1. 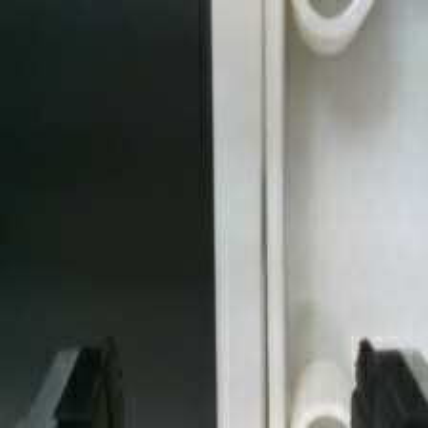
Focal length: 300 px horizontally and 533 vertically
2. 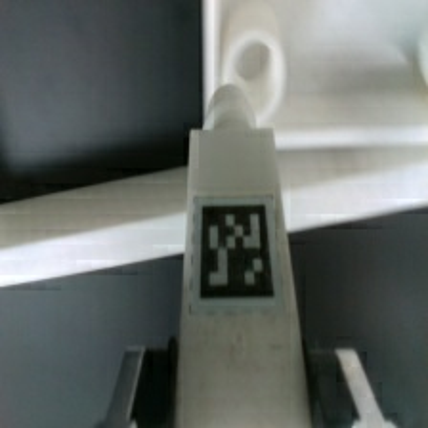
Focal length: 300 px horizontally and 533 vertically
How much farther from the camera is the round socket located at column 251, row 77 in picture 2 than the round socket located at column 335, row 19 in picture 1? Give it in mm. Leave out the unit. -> 69
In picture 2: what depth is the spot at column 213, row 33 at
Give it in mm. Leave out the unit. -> 152
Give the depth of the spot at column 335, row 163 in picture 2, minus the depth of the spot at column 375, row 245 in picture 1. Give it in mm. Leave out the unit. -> 49
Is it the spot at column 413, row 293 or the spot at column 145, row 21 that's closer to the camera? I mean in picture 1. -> spot at column 413, row 293
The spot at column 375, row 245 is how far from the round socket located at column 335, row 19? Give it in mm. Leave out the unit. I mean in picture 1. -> 64
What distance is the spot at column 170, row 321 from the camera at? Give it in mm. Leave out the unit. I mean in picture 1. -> 177
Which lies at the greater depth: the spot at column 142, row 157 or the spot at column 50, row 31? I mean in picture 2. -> spot at column 142, row 157
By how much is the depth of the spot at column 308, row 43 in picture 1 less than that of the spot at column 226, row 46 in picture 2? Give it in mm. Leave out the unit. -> 23
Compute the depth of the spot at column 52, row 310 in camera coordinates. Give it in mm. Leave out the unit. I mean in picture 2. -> 277
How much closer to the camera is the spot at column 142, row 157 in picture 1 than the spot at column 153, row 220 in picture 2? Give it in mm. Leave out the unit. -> 26
